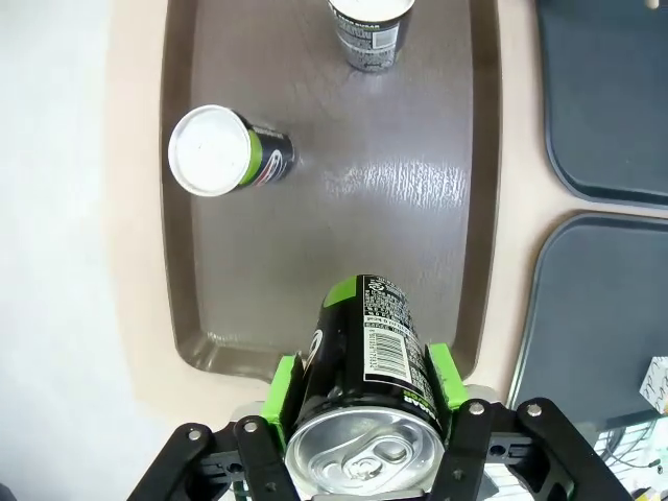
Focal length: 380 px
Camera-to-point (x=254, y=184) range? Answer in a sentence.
The depth of point (x=254, y=184) is 24.2 centimeters.

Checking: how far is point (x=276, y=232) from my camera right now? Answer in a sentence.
The distance between the lens and point (x=276, y=232) is 33.3 centimeters.

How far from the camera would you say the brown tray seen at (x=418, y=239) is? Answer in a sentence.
The distance from the camera to the brown tray seen at (x=418, y=239) comes out to 32.4 centimeters.

